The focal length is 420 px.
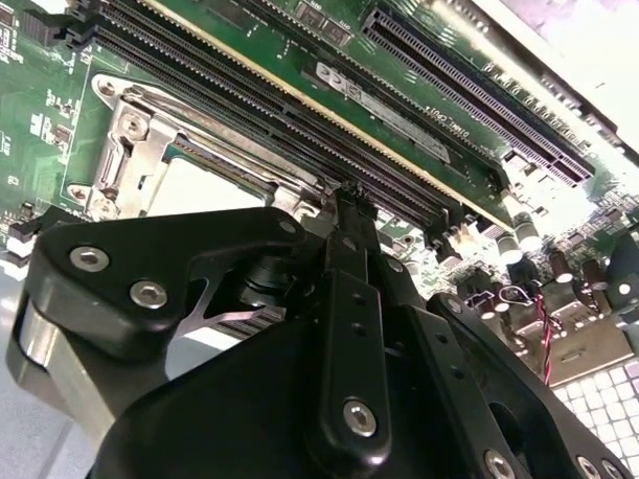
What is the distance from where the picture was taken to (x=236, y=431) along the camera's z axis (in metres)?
0.06

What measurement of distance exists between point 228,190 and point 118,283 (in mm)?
88

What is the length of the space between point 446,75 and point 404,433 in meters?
0.09

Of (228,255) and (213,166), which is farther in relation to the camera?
(213,166)

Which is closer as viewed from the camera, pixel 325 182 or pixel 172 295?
pixel 172 295

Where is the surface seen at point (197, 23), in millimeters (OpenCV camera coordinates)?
(-27, -48, 90)

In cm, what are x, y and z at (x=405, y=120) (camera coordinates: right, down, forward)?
(2.5, -3.5, 12.2)

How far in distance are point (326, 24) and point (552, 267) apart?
131 millimetres

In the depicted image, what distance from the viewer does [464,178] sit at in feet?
0.41

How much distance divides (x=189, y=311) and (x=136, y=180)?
0.08 meters

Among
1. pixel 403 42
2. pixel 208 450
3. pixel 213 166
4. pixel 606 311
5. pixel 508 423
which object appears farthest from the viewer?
pixel 606 311

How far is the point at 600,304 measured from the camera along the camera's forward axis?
0.575ft

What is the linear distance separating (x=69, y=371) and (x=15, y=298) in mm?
164

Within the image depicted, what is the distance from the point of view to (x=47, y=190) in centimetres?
17.3

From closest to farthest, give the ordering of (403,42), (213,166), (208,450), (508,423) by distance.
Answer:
1. (208,450)
2. (508,423)
3. (403,42)
4. (213,166)

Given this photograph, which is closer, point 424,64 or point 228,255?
point 228,255

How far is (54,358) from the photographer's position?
71 mm

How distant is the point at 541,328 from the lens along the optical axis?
186 millimetres

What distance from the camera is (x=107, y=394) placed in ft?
0.21

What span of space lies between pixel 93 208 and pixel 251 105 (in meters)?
0.09

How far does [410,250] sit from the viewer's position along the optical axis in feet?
0.59

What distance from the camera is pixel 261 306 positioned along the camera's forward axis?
0.355 feet

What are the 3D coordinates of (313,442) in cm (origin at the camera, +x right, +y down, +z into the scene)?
(-0.1, 3.0, 6.2)
